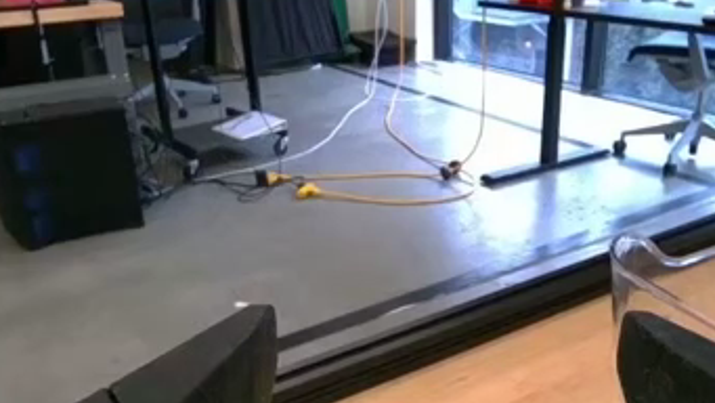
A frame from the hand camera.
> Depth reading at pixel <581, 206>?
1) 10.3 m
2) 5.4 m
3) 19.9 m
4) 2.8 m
4
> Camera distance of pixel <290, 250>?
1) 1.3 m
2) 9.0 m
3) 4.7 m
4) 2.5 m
4
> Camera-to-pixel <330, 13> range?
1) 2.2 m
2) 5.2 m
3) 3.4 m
2
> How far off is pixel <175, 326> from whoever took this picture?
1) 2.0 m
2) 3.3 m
1
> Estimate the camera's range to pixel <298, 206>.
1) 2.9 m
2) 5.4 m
1
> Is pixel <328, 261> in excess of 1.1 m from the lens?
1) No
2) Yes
2
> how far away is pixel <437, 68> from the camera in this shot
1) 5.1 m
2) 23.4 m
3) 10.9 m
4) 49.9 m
1
